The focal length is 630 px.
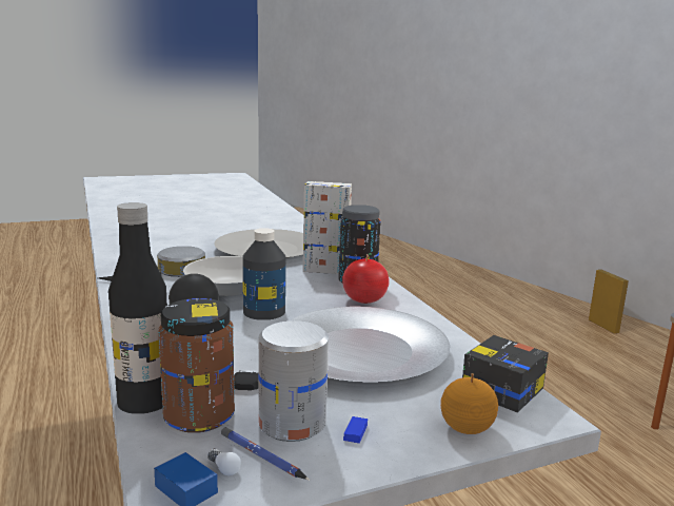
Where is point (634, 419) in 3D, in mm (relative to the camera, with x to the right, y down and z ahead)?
(1160, 647, 2388)

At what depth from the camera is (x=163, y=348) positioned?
25.98 inches

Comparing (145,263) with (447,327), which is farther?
(447,327)

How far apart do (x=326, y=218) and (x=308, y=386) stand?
0.547 metres

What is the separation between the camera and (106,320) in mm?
957

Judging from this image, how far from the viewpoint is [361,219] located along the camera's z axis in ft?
3.544

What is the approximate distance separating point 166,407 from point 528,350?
1.419 ft

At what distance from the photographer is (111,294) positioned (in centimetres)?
68.4

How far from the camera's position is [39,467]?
81.03 inches

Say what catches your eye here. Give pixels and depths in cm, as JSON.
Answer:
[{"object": "box", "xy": [323, 225], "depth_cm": 116.4}, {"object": "jar", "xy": [197, 365], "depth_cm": 65.4}, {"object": "bottle", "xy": [136, 314], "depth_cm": 68.2}]

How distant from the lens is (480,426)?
665mm

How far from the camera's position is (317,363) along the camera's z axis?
650 mm

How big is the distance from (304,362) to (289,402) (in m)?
0.047

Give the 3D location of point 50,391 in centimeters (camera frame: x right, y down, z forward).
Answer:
(-110.8, 53.6, 250.6)

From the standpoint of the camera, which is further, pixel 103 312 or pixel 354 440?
pixel 103 312

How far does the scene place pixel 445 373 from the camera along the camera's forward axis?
0.822 metres

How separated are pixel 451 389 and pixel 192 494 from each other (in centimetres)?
28.5

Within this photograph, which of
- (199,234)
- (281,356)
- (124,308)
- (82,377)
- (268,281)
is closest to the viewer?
(281,356)
